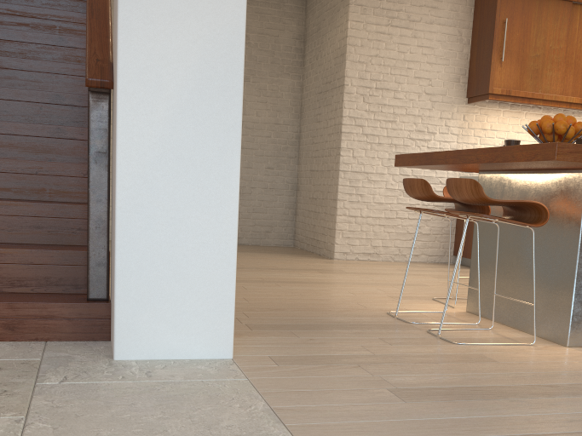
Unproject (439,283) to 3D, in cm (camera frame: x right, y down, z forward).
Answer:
(118, 52, 586)

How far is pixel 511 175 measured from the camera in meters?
4.05

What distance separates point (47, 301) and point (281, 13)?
6393 mm

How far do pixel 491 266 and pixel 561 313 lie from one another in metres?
0.72

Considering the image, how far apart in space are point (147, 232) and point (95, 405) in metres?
0.78

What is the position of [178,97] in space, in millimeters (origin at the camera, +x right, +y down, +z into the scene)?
(-401, -425, 2779)

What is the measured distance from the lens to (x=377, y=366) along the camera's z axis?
9.37 ft

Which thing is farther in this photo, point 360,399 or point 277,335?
point 277,335

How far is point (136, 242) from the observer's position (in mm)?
2762

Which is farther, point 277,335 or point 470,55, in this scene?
point 470,55

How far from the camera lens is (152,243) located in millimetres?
2776

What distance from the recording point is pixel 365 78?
7481mm

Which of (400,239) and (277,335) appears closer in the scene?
(277,335)

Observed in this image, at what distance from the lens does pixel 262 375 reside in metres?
2.64

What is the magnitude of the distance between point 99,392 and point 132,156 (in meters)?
0.87

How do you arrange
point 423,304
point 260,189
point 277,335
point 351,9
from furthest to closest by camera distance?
point 260,189, point 351,9, point 423,304, point 277,335

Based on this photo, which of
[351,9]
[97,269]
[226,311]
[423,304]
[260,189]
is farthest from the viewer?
[260,189]

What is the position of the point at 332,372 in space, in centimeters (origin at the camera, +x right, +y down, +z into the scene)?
(15, 58, 272)

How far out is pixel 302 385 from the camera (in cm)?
252

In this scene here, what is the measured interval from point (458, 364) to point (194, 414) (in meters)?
1.27

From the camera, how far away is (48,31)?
489cm

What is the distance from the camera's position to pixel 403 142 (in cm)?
761

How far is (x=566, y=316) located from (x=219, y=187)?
1.81 meters
